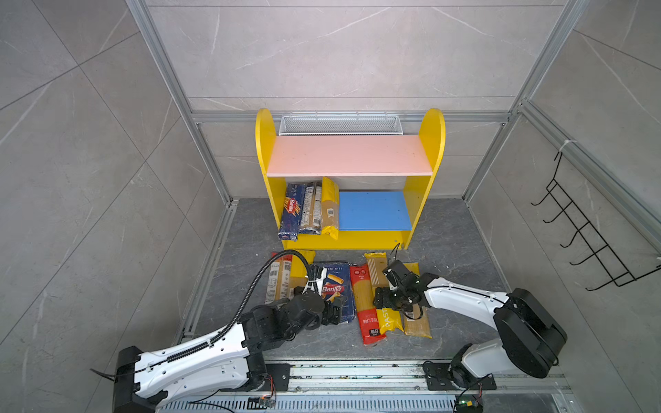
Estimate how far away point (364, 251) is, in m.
1.036
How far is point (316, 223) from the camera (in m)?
0.911
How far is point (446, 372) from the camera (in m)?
0.757
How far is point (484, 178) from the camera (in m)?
1.144
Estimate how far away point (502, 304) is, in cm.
47.3
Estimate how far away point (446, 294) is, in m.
0.574
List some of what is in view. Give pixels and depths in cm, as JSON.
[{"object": "blue Barilla spaghetti box", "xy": [290, 219], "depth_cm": 91.4}, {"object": "yellow shelf unit", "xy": [392, 173], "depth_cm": 73.2}, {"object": "aluminium base rail", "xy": [358, 386], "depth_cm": 74.1}]
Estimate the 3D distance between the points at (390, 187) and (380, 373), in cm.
78.5
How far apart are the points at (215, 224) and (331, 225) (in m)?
0.632
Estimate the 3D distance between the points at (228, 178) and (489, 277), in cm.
118.6
